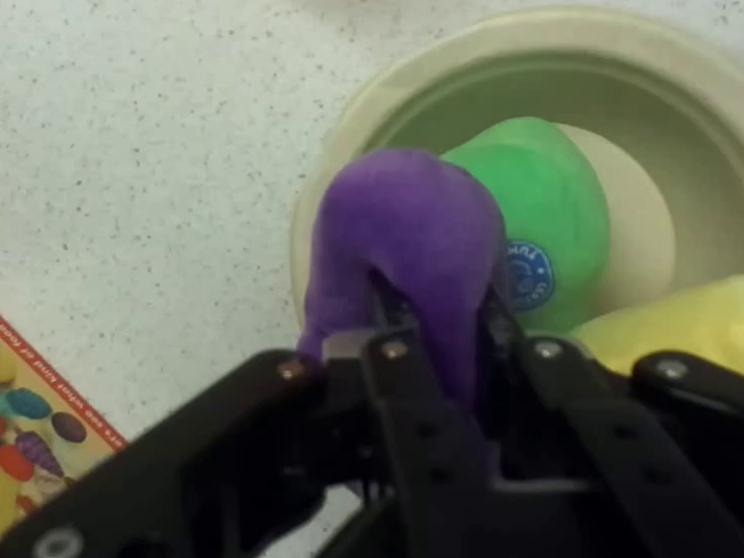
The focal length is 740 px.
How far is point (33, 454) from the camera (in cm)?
27.0
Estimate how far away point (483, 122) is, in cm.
23.5
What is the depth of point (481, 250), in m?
0.151
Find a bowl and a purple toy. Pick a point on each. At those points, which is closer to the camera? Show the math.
Bowl: pixel (598, 68), depth: about 21.0 cm
Purple toy: pixel (410, 219), depth: about 15.1 cm
Depths: 15.1 < 21.0
Closer to the camera: purple toy
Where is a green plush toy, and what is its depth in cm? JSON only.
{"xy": [522, 157], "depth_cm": 20.1}
